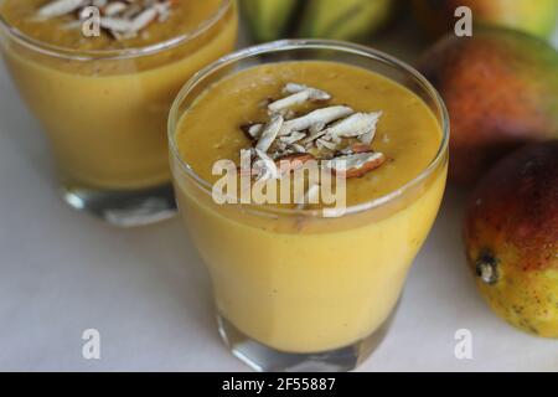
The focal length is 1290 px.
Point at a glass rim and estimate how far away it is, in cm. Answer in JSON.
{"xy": [311, 46], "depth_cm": 40.3}
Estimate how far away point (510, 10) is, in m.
0.464
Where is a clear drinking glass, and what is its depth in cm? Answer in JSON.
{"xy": [273, 241], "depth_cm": 34.4}
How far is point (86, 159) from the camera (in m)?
0.437
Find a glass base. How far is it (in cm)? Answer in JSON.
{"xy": [299, 360], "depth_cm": 39.4}
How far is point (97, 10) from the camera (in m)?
0.418
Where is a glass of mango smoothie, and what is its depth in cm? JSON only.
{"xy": [303, 243], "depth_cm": 34.4}
